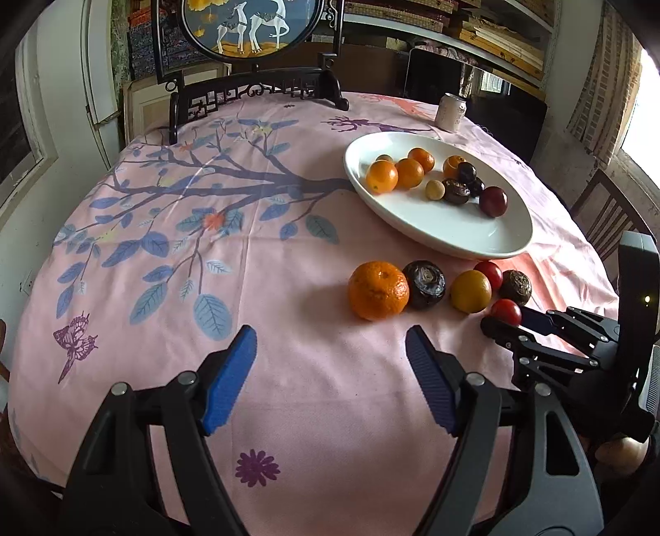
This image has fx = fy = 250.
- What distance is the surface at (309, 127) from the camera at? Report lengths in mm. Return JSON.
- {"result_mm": 390}
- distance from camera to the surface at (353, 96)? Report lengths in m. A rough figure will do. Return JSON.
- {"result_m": 0.59}
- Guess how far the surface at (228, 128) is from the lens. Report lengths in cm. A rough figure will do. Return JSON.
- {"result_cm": 39}
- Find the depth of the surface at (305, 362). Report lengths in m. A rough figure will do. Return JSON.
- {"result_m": 0.16}
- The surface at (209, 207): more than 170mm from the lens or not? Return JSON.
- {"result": true}
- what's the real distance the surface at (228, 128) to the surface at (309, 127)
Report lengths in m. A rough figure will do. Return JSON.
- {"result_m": 0.15}
